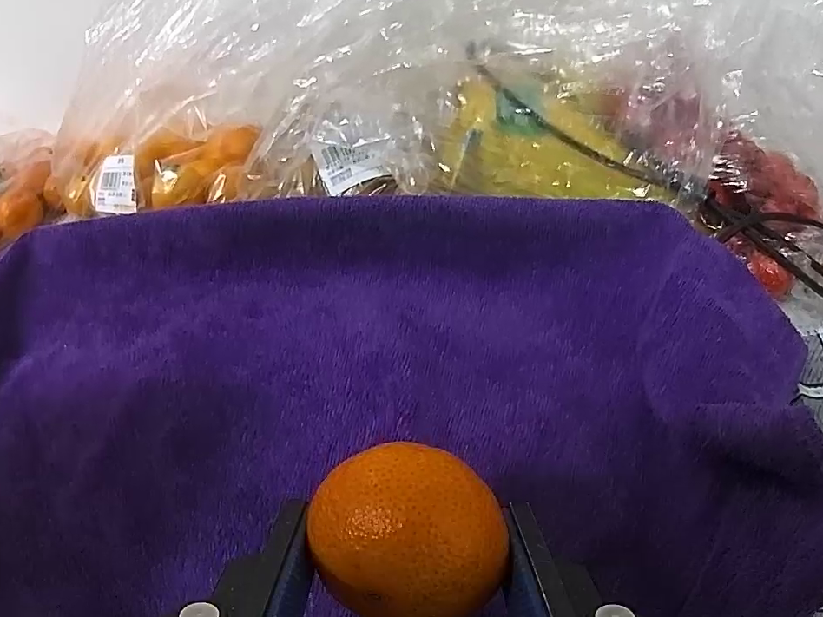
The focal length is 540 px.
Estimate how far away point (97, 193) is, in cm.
29.0
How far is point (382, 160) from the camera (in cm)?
23.4
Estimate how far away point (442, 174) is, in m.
0.225
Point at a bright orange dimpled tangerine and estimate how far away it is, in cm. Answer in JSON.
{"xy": [408, 534], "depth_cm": 9.5}
